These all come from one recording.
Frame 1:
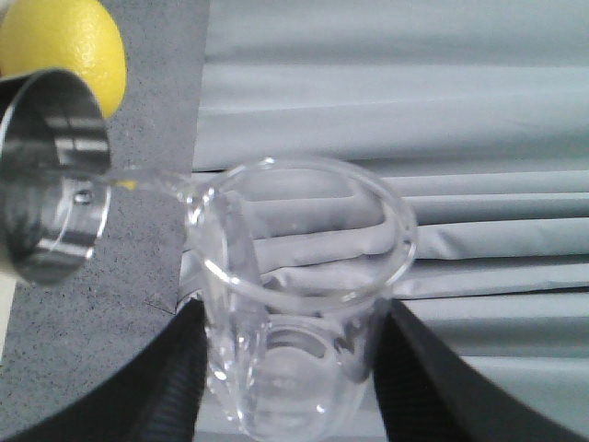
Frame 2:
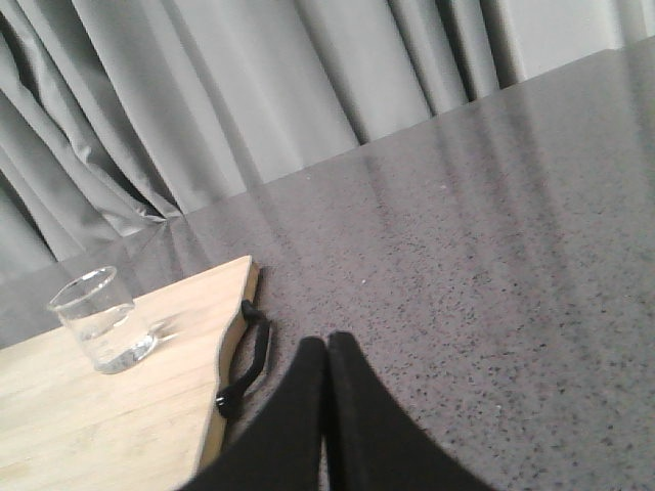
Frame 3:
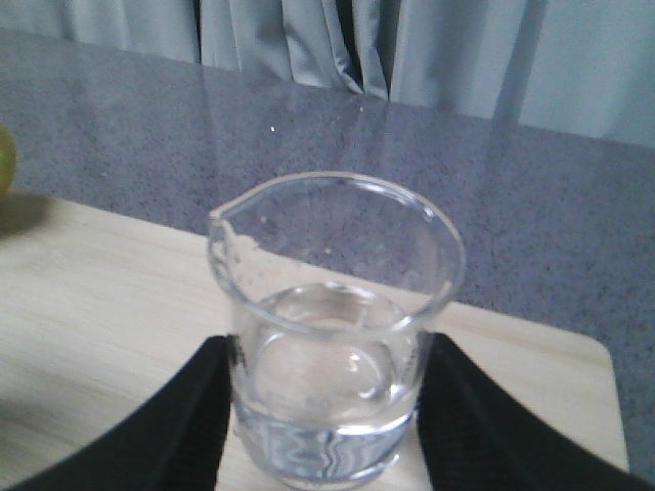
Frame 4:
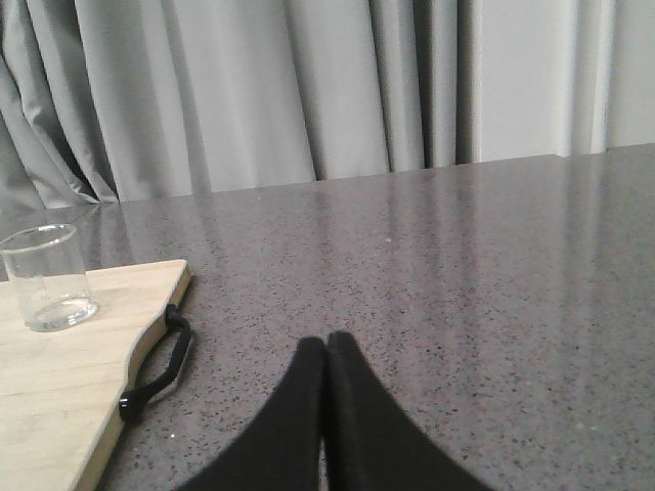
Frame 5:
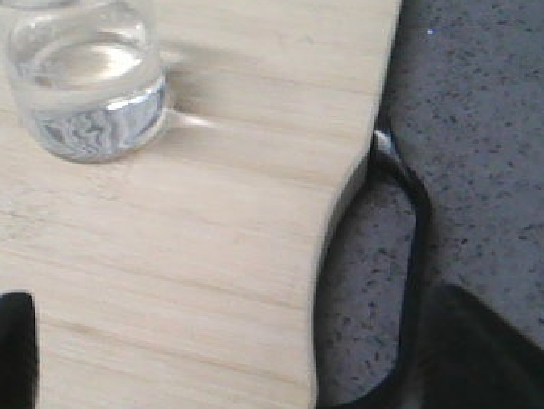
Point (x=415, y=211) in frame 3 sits 12.2 cm from the camera.
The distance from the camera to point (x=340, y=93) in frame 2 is 72.4 cm.
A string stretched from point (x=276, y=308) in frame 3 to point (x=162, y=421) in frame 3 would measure 4.5 cm.
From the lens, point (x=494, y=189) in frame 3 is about 36.0 cm away.
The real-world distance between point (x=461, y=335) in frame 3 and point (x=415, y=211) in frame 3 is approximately 9.8 cm.
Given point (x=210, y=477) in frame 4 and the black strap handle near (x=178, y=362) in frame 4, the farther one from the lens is the black strap handle near (x=178, y=362) in frame 4.
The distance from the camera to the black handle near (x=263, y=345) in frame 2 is 31.8 cm.
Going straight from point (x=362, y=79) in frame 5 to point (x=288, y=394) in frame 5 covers 10.8 cm.
